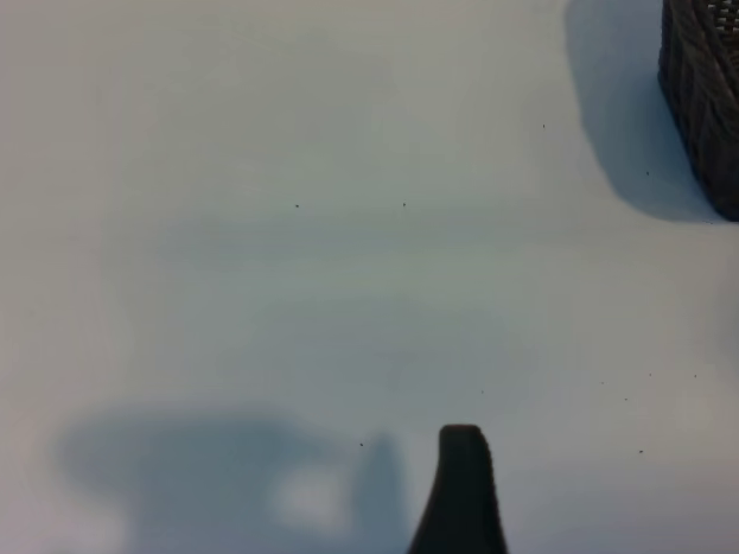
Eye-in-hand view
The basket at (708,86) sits 0.340 metres from the camera.
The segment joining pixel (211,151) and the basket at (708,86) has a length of 0.293 metres.
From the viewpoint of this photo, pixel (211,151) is 0.383 metres away.
